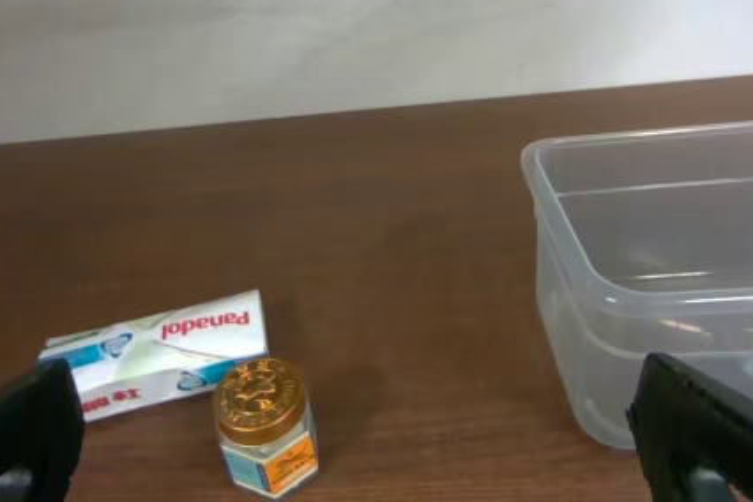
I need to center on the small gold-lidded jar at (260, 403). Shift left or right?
left
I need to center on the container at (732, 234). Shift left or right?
right
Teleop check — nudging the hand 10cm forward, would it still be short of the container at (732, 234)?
yes
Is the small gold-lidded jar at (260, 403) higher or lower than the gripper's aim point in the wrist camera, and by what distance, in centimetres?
11.5cm down
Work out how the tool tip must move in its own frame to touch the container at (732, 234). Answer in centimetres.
21.1cm right; 9.6cm down; 20.9cm forward
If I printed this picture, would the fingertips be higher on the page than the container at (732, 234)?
no
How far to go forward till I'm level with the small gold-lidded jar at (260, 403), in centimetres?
10.3cm
